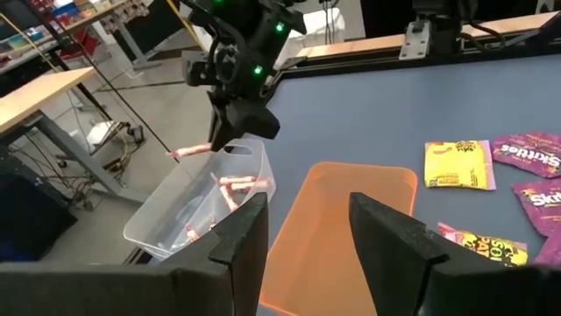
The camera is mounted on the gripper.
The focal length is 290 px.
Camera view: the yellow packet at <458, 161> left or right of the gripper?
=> The yellow packet at <458, 161>? right.
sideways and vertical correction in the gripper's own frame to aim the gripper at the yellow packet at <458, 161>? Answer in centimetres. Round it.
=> In the gripper's own frame, pointing the fingers straight at the yellow packet at <458, 161> calls for a shift of 22 centimetres right and 7 centimetres down.
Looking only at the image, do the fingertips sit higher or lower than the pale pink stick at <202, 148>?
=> In the image, the fingertips appear lower than the pale pink stick at <202, 148>.
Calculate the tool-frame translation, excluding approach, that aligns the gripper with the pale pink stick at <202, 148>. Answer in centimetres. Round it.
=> It's 13 centimetres left and 7 centimetres down in the gripper's frame.
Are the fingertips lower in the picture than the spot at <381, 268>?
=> No.
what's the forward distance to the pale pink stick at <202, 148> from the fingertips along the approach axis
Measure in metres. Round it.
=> I'd say 0.31 metres.
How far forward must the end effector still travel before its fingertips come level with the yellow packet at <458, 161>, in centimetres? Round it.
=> The yellow packet at <458, 161>: 25 centimetres.
